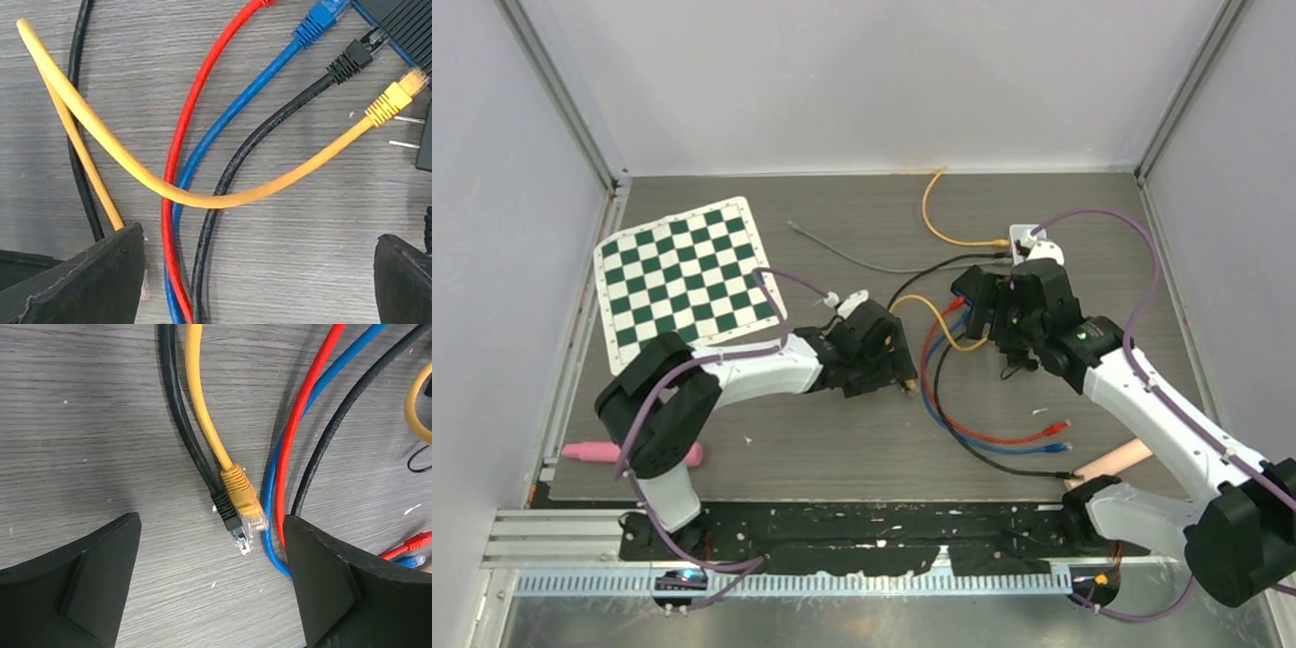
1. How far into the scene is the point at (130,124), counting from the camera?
The point at (130,124) sits about 31.9 cm away.
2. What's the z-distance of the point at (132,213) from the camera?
I'd estimate 31.9 cm.
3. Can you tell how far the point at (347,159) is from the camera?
That's 27.1 cm.
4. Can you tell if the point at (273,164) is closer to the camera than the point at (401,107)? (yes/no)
no
